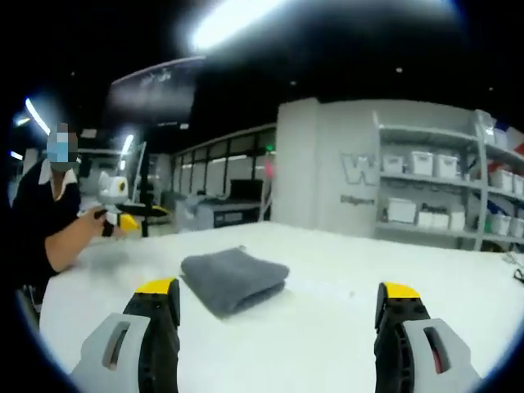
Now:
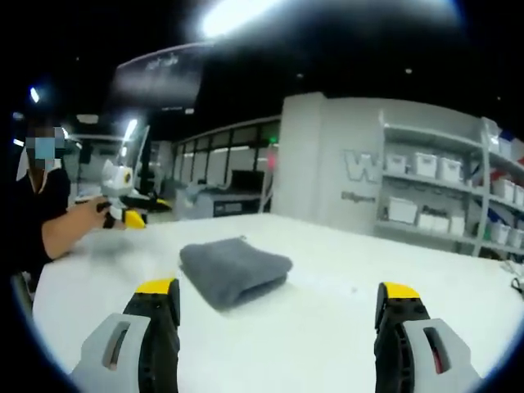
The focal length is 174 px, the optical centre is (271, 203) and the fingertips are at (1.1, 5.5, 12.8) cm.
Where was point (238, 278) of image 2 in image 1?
[238, 286]
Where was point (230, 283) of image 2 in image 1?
[230, 292]
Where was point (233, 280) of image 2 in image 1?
[233, 289]
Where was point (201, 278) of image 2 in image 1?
[202, 288]
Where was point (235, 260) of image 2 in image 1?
[235, 270]
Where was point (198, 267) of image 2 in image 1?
[199, 278]
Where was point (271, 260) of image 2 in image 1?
[269, 268]
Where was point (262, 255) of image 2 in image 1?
[261, 263]
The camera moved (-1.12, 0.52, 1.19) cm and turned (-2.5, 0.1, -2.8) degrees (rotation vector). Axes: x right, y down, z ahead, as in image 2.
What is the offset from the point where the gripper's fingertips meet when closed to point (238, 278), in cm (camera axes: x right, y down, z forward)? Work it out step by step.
Match in image 1: (238, 286)
Lens distortion: small
Without the rotation = (238, 286) rotated by (2.5, -0.1, 2.8) degrees = (235, 275)
Shift in x = 235 − 238 = -3 px, too small to triangulate
Depth ≈ 26.0 cm
Right of the camera ≈ -5.4 cm
Down from the camera ≈ 12.1 cm
From the fingertips = (right, down, depth) − fingertips = (-5.4, 12.1, 26.0) − (1.1, 5.5, 12.8) = (-6.5, 6.6, 13.2) cm
Is that point where the fingertips would close? no
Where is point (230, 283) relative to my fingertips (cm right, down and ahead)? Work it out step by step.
Match in image 1: (230, 292)
Lens distortion: too large to triangulate
Depth ≈ 24.9 cm
Right of the camera ≈ -6.5 cm
Down from the camera ≈ 12.7 cm
From the fingertips = (right, down, depth) − fingertips = (-6.5, 12.7, 24.9) − (1.1, 5.5, 12.8) = (-7.6, 7.2, 12.1) cm
Is that point where the fingertips would close? no
